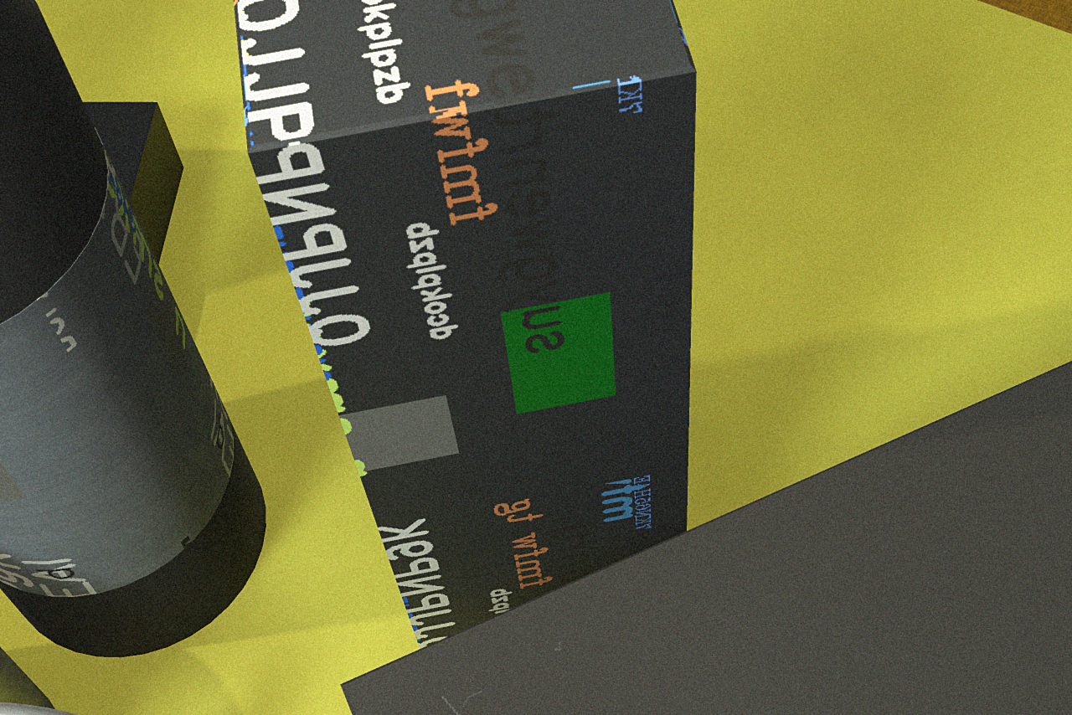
please estimate depth for the box near (489, 273)
(in cm)
Answer:
28.1
closer one? the spot at (852, 69) / the spot at (128, 532)
Answer:
spot at (128, 532)
What distance separates the spot at (641, 223) from the box near (489, 273)? (in cm)
Answer:
3.0
From this vantage point, how far off is the spot at (781, 228)? (in cm)
Answer:
48.5
Guess how far the spot at (641, 223) is from the lens. (in cm)
Answer:
27.7
